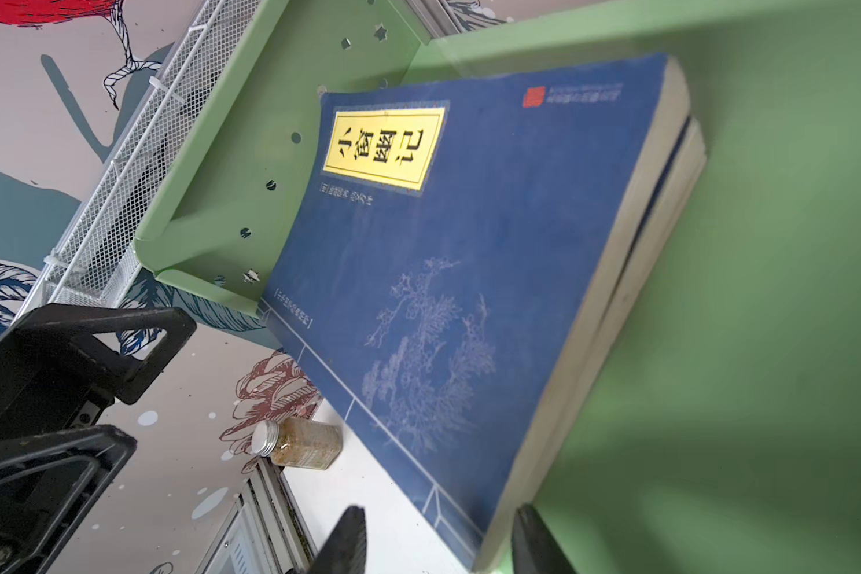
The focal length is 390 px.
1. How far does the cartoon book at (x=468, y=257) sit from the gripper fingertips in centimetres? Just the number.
7.1
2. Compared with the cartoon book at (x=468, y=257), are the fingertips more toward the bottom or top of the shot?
bottom
